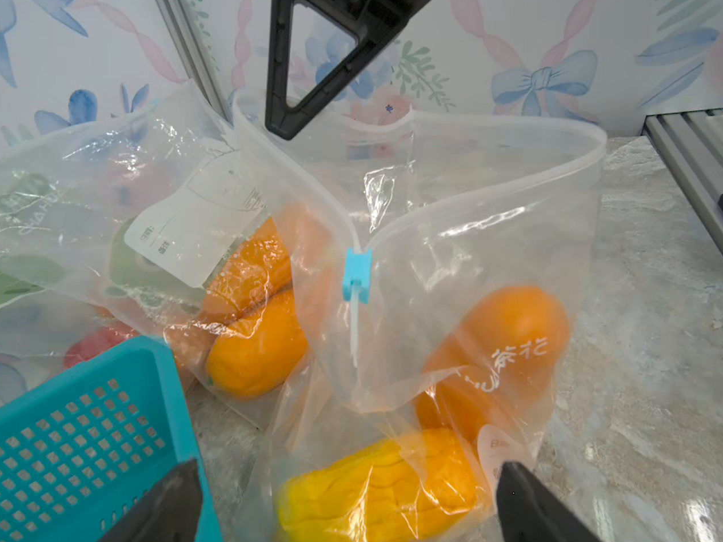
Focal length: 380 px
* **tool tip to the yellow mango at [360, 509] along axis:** 68 millimeters
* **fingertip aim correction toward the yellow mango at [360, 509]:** 6 millimeters to the right; 122 millimeters down
